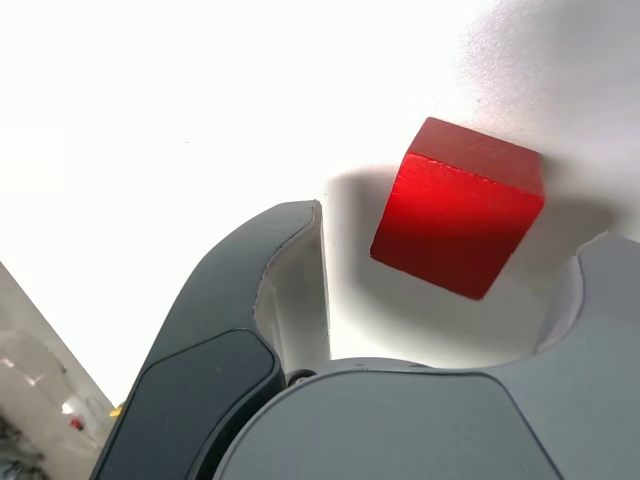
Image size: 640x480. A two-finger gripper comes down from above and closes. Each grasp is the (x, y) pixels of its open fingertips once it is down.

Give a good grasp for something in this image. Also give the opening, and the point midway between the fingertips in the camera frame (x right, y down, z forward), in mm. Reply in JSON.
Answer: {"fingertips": [[374, 162], [542, 224]], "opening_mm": 63, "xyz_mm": [50, -18, 141]}

